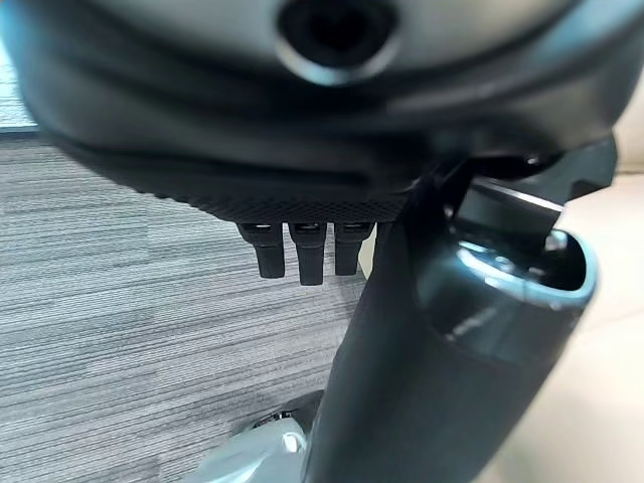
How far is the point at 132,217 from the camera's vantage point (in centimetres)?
73.3

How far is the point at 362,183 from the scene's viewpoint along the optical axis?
0.215 ft

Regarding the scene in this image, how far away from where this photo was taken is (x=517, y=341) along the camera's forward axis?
0.192 feet

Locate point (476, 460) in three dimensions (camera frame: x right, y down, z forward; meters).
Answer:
(0.033, 0.049, 0.072)

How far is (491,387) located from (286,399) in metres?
0.668

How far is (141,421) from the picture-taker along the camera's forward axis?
59.0 centimetres

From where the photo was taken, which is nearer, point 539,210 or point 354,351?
point 539,210

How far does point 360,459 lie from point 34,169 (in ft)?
3.337

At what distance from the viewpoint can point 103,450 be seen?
1.851ft

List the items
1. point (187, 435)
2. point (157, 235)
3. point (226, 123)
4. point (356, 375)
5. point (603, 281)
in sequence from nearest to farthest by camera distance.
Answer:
point (226, 123) → point (356, 375) → point (603, 281) → point (187, 435) → point (157, 235)

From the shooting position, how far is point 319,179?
6.3cm

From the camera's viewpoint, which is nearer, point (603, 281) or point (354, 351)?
point (354, 351)

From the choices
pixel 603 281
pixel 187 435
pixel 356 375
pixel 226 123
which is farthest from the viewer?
pixel 187 435

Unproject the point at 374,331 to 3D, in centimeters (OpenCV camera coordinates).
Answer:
(0.9, 1.9, 7.4)

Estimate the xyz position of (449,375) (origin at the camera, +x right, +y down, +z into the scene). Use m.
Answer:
(0.024, 0.026, 0.066)

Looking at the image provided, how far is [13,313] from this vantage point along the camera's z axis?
0.612 meters

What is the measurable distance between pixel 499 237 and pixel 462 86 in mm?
30

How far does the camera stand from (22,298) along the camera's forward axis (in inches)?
24.63

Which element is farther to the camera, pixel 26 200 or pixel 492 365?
pixel 26 200

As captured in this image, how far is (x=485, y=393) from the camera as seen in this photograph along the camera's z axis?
6.5 centimetres

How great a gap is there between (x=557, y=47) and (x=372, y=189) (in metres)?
0.038

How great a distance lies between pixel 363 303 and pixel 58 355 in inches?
30.96

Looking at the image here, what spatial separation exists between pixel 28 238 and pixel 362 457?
2.995ft
